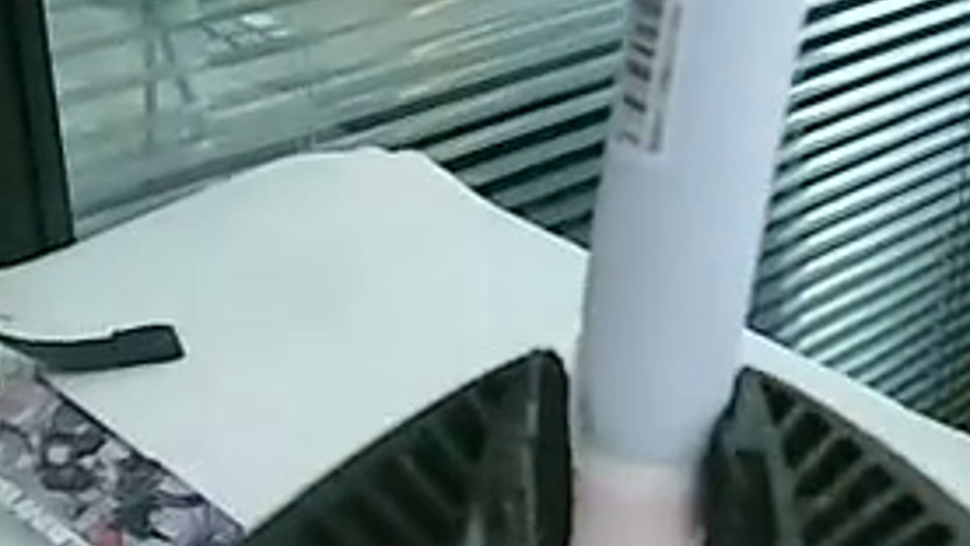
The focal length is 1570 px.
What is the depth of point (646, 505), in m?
0.132
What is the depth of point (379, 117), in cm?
85.1
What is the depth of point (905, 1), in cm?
111.6
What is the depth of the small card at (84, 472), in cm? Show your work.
True size ≈ 4.4 cm
Endpoints: (39, 533), (115, 431)
Size in pixels = sqrt((115 - 39)^2 + (533 - 431)^2) = 127 px
Distance from the camera = focal length * true size / size in pixels = 1570 * 4.4 / 127 = 54.4 cm
